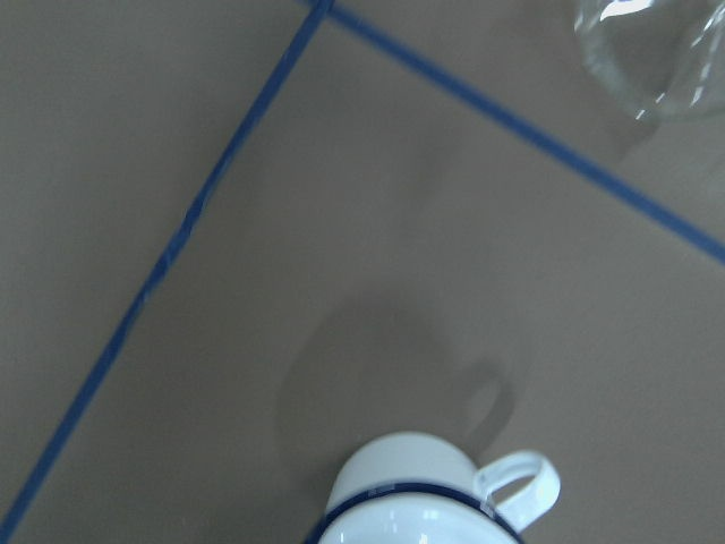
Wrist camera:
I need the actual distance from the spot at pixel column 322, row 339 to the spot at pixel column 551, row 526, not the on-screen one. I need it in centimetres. 17.7 centimetres.
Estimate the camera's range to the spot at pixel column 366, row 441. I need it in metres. 0.323 metres.
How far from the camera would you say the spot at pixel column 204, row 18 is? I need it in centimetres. 33.5 centimetres.
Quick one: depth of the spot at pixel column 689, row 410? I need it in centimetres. 31.0 centimetres.
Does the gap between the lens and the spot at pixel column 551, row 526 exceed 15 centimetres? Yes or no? Yes.
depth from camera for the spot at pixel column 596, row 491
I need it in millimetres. 313 millimetres.
